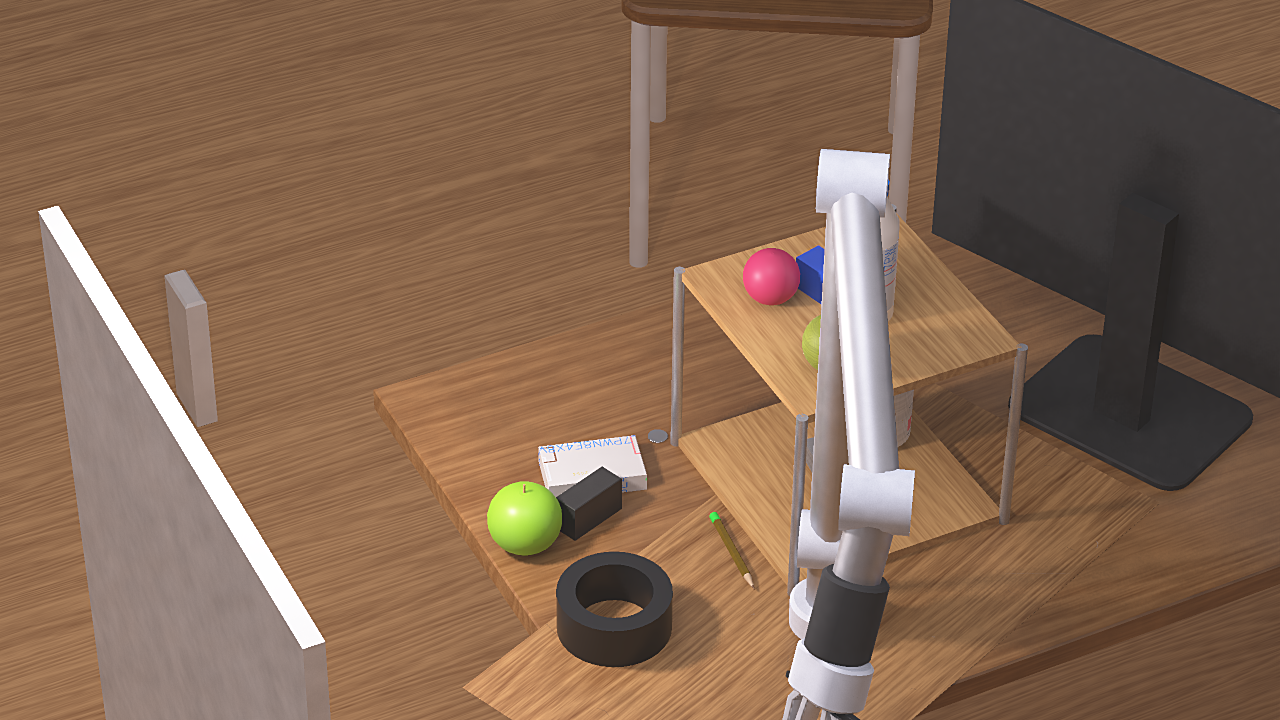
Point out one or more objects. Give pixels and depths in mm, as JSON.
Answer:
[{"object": "monitor", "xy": [1118, 226], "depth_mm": 3294}, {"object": "block", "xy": [590, 502], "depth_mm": 3284}]

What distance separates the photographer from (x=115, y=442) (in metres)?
3.136

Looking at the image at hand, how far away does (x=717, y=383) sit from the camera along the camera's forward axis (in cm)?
349.3

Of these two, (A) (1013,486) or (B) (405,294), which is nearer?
(A) (1013,486)

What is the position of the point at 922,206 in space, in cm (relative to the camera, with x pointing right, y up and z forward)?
(43.3, 23.5, 500.5)

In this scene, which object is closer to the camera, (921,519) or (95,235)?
(921,519)

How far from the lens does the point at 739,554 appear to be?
10.733ft

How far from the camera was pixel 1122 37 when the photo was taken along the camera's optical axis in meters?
5.376

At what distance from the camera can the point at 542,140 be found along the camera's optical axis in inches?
202.07

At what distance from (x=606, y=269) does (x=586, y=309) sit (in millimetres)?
101

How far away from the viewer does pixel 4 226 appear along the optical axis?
4945 millimetres

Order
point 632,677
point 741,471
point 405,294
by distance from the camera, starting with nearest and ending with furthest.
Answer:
1. point 632,677
2. point 741,471
3. point 405,294

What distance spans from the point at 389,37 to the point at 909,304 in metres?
2.279

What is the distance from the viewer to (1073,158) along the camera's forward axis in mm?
3326

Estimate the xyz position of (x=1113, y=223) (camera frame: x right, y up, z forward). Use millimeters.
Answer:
(483, 139, 3334)

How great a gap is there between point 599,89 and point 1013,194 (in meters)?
1.912

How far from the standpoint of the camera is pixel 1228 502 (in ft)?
10.994

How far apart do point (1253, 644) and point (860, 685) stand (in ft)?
5.237
